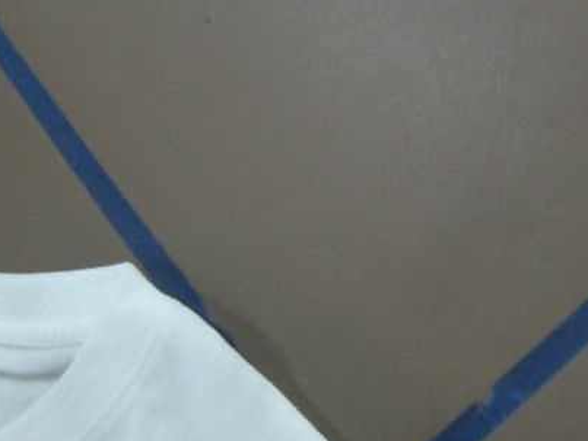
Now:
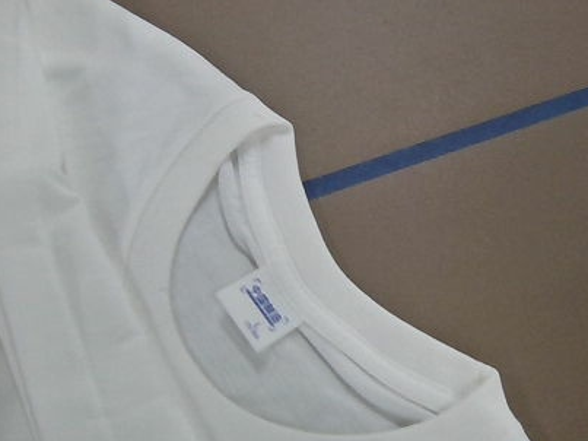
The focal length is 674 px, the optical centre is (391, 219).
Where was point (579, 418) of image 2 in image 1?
out of view
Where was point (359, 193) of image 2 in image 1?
out of view
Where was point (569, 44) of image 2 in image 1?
out of view
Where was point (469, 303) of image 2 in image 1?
out of view
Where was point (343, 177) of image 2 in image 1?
out of view
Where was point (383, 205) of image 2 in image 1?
out of view
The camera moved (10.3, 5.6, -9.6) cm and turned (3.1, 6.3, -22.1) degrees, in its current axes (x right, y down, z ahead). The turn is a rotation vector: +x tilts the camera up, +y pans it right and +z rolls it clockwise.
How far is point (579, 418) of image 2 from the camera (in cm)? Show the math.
Same point in image 1: out of view, so can't triangulate
Estimated depth ≈ 27.7 cm
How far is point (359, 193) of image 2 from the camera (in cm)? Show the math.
Same point in image 1: out of view, so can't triangulate
Estimated depth ≈ 31.3 cm
